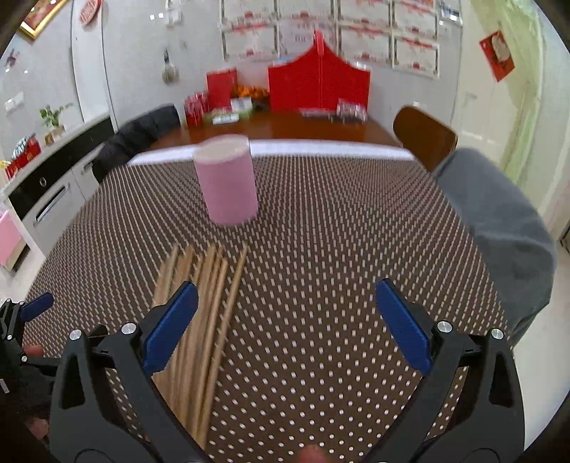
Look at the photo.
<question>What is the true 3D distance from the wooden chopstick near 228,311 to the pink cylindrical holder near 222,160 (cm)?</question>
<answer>~17.4 centimetres</answer>
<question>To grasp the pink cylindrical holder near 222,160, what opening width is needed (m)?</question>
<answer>~0.076 metres</answer>
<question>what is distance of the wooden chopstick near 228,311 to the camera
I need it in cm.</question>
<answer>~21.6 centimetres</answer>
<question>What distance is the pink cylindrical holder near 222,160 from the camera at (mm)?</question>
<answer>~252 millimetres</answer>
